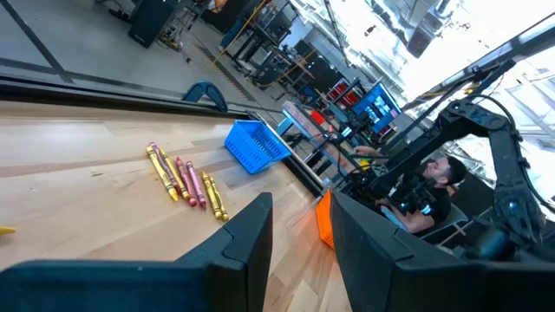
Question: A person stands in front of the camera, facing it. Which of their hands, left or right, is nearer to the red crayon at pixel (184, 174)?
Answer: Right

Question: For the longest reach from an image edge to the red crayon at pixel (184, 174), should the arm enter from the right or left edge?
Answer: Right

